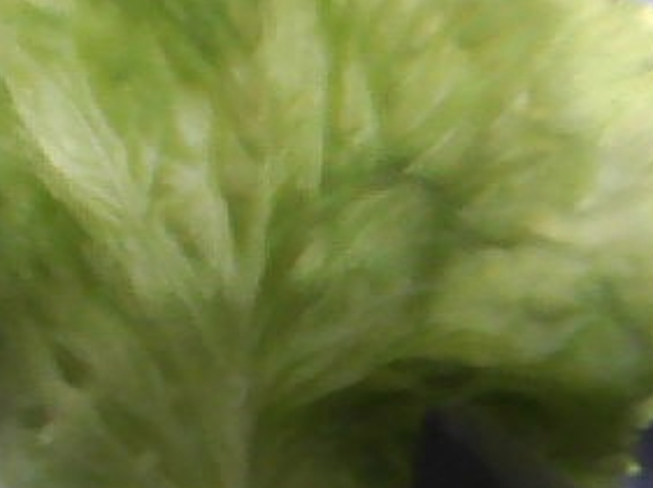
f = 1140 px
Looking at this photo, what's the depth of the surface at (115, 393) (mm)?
Close to 127 mm.

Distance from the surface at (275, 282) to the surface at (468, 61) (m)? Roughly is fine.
Roughly 0.03 m in a straight line.

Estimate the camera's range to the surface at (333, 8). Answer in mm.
About 120 mm.

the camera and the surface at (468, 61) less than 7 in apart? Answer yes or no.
yes

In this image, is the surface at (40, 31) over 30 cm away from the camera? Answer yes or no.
no

